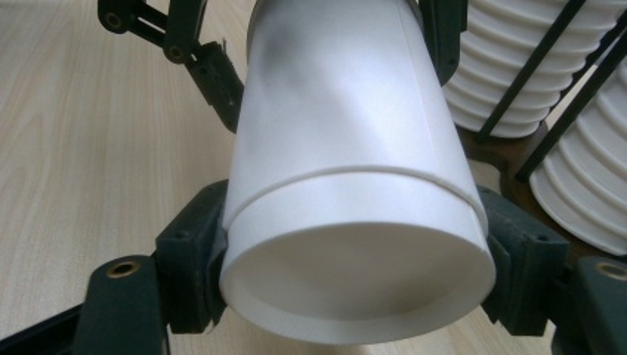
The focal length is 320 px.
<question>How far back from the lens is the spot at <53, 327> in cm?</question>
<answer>5.6 centimeters.</answer>
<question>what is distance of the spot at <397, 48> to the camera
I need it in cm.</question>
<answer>7.7 centimeters.</answer>
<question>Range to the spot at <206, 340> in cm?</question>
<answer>13.2 centimeters.</answer>
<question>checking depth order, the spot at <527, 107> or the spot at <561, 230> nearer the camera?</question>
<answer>The spot at <561, 230>.</answer>
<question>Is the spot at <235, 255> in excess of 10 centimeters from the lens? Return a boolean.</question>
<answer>False</answer>
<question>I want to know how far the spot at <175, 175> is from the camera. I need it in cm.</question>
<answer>18.7 centimeters.</answer>
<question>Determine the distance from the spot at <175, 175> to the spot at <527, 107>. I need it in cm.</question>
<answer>22.1 centimeters.</answer>
